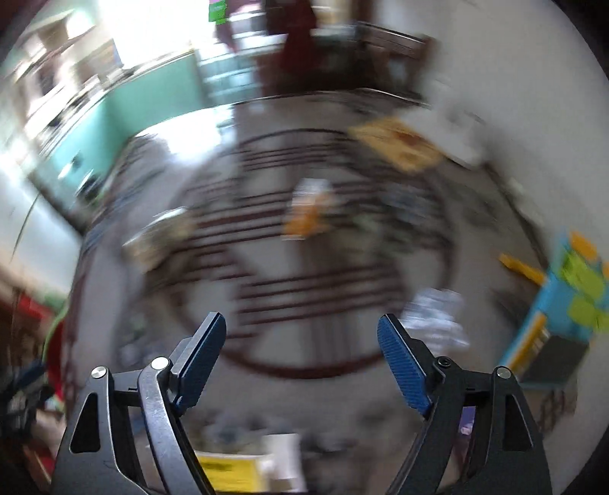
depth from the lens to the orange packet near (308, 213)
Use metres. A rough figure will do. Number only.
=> 0.28
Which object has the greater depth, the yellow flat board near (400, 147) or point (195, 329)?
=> yellow flat board near (400, 147)
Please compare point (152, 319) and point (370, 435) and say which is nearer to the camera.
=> point (370, 435)
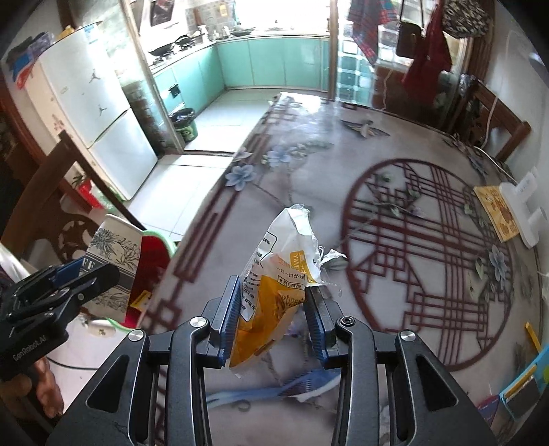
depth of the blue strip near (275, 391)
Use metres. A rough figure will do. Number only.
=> 0.20
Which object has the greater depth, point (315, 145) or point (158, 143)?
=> point (158, 143)
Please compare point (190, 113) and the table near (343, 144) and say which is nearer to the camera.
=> table near (343, 144)
